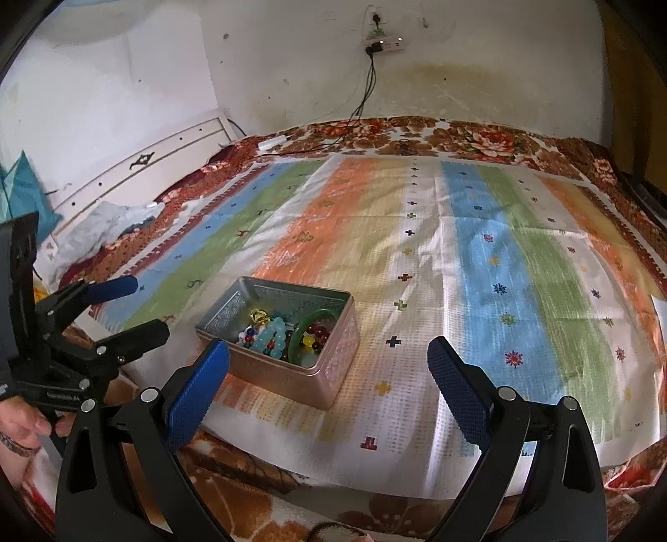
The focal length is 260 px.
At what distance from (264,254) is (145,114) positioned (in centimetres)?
106.7

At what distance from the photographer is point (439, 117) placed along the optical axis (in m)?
0.896

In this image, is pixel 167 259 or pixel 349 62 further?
pixel 349 62

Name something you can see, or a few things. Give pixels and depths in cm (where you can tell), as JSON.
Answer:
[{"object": "green bangle", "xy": [301, 329]}, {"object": "white headboard", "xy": [167, 167], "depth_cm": 92.7}, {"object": "light blue bead bracelet", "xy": [271, 334]}, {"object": "open metal tin", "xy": [329, 380], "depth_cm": 20.0}, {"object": "striped cloth", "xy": [459, 250], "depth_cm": 36.4}]

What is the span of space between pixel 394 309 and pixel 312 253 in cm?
17.7

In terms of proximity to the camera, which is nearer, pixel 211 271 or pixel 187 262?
pixel 211 271

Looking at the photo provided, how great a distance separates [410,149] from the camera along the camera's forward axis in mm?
811

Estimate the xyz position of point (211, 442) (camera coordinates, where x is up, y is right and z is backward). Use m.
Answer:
(-0.155, -0.112, -0.179)

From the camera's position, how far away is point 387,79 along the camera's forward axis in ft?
2.811

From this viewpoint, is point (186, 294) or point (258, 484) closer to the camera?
point (258, 484)

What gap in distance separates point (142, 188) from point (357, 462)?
1.180m

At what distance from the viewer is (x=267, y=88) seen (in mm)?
1043

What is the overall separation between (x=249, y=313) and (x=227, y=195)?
1.818ft

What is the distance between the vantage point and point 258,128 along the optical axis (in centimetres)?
122.1

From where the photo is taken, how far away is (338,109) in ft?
3.369

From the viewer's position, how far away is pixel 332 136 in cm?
100.7

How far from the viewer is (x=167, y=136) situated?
2.983 ft

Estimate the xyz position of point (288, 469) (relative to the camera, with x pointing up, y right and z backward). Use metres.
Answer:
(-0.165, -0.037, -0.167)
